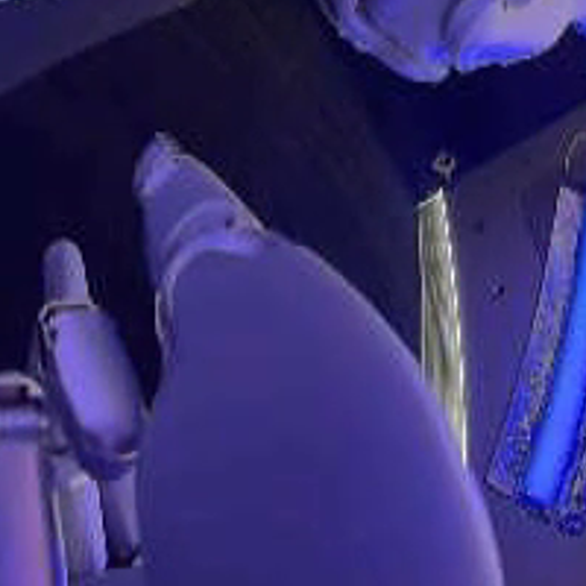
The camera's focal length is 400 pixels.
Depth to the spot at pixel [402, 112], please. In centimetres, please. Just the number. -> 283.5
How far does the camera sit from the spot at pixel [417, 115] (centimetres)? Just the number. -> 283.7
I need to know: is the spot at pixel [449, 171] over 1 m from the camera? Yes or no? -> Yes
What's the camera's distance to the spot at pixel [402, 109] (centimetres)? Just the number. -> 282.6
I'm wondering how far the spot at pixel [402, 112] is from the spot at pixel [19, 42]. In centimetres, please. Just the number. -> 289.5
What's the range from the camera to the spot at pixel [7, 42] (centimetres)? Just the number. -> 26.0
